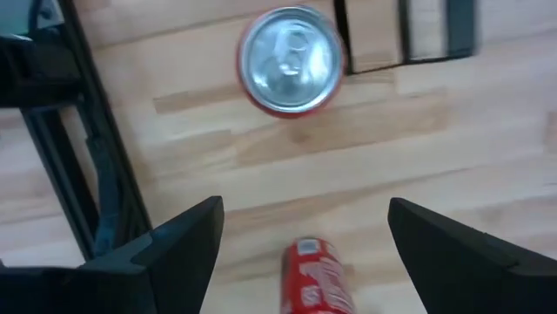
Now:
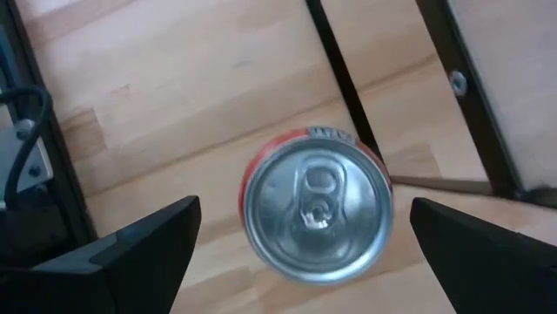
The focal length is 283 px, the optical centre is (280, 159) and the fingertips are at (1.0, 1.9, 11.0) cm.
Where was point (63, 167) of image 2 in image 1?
[71, 18]
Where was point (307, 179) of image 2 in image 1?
[287, 40]
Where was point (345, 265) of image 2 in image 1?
[306, 103]
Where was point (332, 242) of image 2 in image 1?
[299, 86]
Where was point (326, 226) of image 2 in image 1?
[296, 73]
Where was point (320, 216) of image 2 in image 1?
[293, 67]
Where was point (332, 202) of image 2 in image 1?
[302, 58]
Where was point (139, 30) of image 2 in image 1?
out of view
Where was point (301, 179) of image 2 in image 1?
[283, 39]
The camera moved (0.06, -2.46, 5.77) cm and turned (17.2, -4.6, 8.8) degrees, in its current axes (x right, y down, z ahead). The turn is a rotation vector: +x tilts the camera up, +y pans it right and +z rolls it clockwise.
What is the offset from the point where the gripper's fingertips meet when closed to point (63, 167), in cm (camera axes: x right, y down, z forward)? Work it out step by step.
In image 1: (71, 18)
Lens distortion: small
Without the rotation = (71, 18) rotated by (-17.2, 4.6, -8.8) degrees = (108, 144)
Disparity in x = 108 - 63 = 45 px
Pixels from centre = 108 - 280 = -172 px
Depth = (focal length × move right - pixels from centre × move ahead) / disparity = (283 × 0.06 - (-172) × 5.77) / 45 = (16.98 - (-992.44)) / 45 = 1009.42 / 45 = 22.4 cm
Right of the camera ≈ -17.4 cm
Down from the camera ≈ 0.6 cm
Offset = (right, down, depth) - fingertips = (-17.4, 0.6, 22.4) - (1.0, 1.9, 11.0) = (-18.4, -1.3, 11.4) cm
Between the fingers? no
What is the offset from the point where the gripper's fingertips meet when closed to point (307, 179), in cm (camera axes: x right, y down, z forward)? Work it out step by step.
In image 1: (287, 40)
Lens distortion: small
Without the rotation = (287, 40) rotated by (-17.2, 4.6, -8.8) degrees = (298, 129)
Disparity in y = 129 - 179 = -50 px
Pixels from centre = 129 - 159 = -30 px
Depth = (focal length × move down - pixels from centre × move ahead) / disparity = (283 × (-2.46) - (-30) × 5.77) / (-50) = (-696.18 - (-173.1)) / (-50) = -523.08 / (-50) = 10.5 cm
Right of the camera = (x - centre x) × depth / focal length = (307 - 280) × 10.5 / 283 = 1.0 cm
Down from the camera = (y - centre y) × depth / focal length = (179 - 159) × 10.5 / 283 = 0.7 cm
Offset = (right, down, depth) - fingertips = (1.0, 0.7, 10.5) - (1.0, 1.9, 11.0) = (0.0, -1.2, -0.5) cm
Between the fingers? maybe
